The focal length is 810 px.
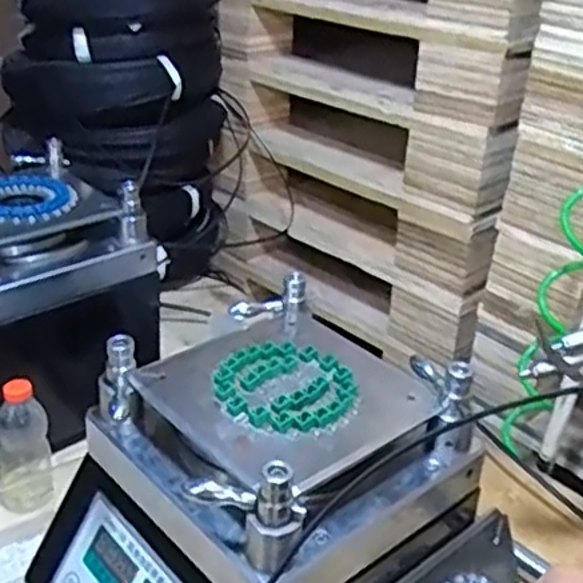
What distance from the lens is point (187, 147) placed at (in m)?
1.25

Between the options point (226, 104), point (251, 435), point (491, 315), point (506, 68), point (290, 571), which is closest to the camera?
point (290, 571)

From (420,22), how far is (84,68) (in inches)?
19.18

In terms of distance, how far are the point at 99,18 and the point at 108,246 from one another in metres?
0.41

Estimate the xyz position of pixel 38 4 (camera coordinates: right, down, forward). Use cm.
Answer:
(-37.3, -42.2, 114.8)

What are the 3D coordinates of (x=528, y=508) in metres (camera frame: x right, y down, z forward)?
(0.263, 0.240, 0.923)

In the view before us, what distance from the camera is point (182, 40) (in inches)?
46.54

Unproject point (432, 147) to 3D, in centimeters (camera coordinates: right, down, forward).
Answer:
(18.8, -19.2, 107.3)

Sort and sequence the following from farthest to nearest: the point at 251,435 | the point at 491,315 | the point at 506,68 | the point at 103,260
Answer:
the point at 491,315
the point at 506,68
the point at 103,260
the point at 251,435

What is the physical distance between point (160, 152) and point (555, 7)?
0.56 m

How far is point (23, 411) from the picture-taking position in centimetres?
81.8

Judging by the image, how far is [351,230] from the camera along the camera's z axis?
4.116 ft

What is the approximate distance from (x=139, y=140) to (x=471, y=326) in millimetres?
531

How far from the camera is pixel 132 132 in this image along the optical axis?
1141 mm

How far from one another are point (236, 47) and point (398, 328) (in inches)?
20.96

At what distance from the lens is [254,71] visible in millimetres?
1328

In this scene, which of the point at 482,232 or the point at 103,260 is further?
the point at 482,232

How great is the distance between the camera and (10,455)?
0.83 m

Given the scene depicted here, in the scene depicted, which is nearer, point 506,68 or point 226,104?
point 506,68

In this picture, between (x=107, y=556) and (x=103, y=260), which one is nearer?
(x=107, y=556)

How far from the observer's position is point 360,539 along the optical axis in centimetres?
53.8

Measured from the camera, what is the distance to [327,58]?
4.648ft

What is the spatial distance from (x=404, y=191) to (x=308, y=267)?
10.82 inches
